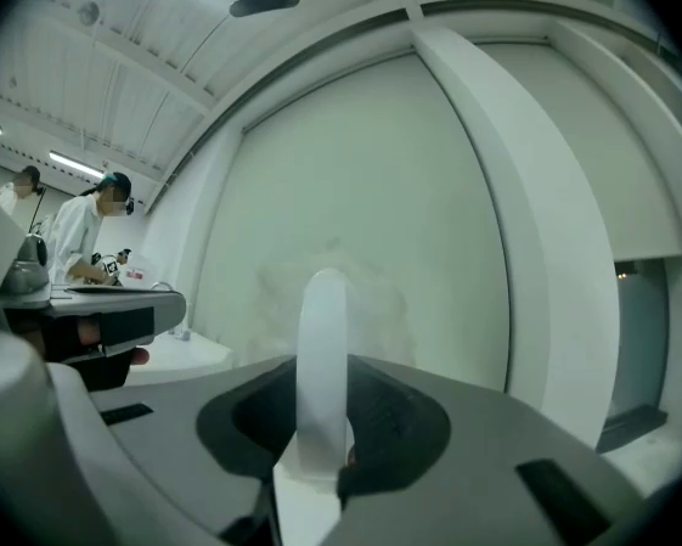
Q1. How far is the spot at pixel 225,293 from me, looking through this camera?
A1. Approx. 86.9 cm.

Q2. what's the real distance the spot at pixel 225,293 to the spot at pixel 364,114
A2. Approx. 117.9 cm.

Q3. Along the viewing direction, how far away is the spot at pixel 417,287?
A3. Approx. 50.6 cm.

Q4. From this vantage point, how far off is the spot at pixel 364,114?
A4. Approx. 74.3 cm.

